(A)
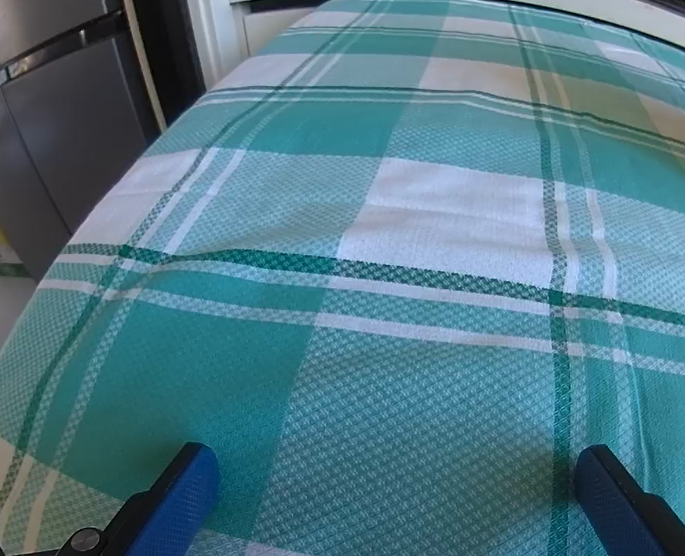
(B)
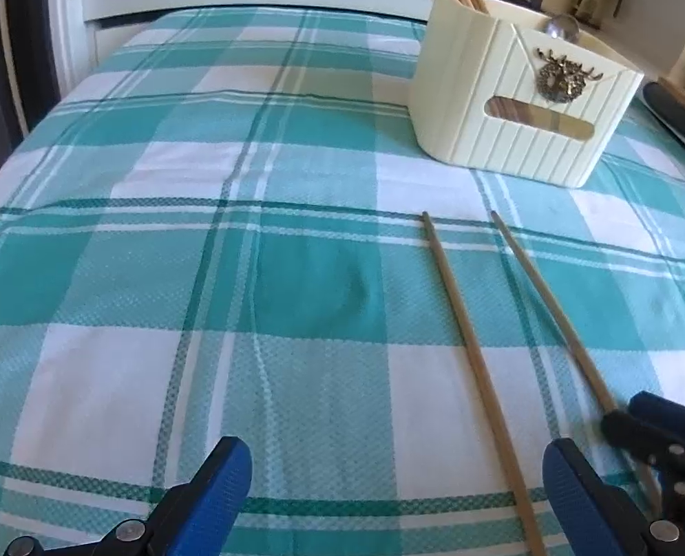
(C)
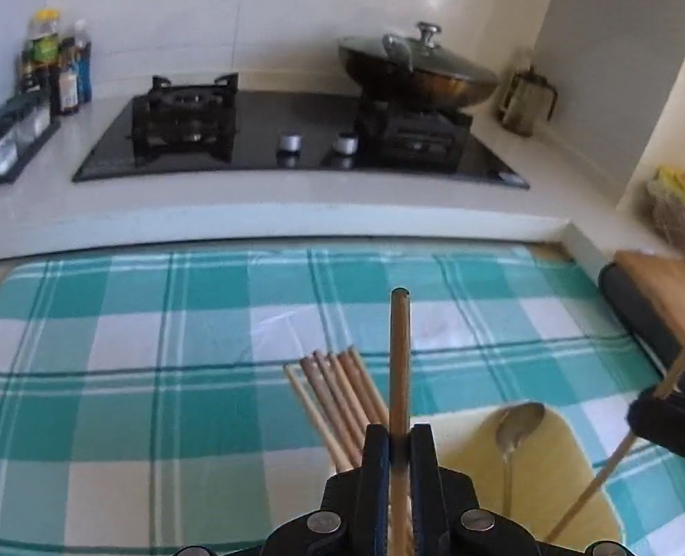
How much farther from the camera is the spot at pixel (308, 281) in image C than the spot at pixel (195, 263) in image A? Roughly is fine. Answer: 34 cm
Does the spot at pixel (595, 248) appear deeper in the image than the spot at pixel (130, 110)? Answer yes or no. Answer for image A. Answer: no
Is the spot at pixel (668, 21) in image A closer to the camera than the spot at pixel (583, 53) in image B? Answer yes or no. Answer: no
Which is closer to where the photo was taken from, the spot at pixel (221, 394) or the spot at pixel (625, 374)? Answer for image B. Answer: the spot at pixel (221, 394)
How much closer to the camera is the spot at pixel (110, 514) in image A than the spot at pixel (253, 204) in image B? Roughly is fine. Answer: 16 cm
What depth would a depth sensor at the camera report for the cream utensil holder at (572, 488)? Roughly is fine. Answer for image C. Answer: approximately 22 cm
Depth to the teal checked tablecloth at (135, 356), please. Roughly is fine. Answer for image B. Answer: approximately 18 cm
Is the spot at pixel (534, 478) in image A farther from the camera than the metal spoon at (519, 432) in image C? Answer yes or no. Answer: no
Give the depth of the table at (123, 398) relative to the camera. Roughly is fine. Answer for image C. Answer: approximately 35 cm
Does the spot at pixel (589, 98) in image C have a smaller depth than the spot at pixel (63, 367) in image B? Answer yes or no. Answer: no
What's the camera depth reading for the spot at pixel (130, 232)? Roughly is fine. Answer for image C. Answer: approximately 49 cm
